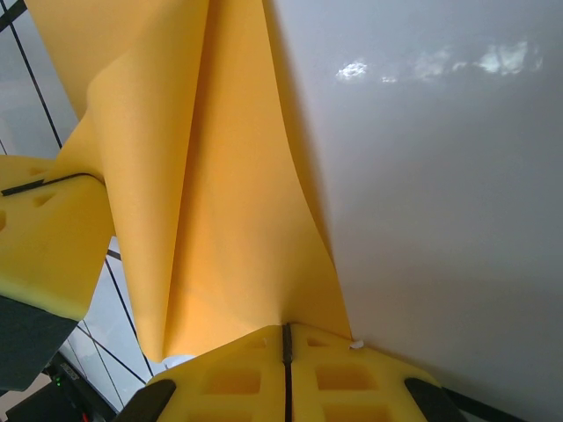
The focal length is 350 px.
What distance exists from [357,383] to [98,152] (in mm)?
89

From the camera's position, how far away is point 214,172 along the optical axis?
8.5 centimetres

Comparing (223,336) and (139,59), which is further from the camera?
(223,336)

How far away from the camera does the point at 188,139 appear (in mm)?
81

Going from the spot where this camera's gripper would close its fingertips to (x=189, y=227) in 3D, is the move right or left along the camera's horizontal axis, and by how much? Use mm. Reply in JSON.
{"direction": "left", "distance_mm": 29}

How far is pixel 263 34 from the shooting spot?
0.06 meters

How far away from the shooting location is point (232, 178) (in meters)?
0.08

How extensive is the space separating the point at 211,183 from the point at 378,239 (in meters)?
0.04

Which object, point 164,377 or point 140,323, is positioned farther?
point 140,323

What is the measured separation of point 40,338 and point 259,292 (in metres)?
0.07

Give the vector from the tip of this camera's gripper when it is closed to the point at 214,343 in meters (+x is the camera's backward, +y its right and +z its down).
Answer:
(-0.030, -0.026, 0.011)

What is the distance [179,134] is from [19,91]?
13.0 centimetres

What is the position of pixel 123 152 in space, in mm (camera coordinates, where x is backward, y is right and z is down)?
(-77, -35, -14)

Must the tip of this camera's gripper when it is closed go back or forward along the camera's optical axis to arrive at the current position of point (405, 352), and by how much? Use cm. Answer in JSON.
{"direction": "back", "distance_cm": 2.2}

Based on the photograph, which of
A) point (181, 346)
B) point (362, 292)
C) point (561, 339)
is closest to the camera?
point (561, 339)

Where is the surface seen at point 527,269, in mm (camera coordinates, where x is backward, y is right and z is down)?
(-50, 36, 8)

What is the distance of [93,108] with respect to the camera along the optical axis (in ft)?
0.24

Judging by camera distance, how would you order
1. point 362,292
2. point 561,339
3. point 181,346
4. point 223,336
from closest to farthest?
point 561,339 < point 362,292 < point 223,336 < point 181,346

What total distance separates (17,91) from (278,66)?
6.15 inches

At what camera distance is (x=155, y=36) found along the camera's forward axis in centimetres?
6.2

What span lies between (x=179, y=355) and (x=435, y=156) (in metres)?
0.14

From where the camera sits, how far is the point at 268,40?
6.2 centimetres

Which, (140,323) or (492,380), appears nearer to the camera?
(492,380)

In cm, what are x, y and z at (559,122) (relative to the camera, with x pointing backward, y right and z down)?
(-4.1, 3.3, -1.1)

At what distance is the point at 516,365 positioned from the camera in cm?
5.7

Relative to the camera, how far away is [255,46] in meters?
0.06

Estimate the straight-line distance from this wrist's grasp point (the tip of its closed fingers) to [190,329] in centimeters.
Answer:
5.3
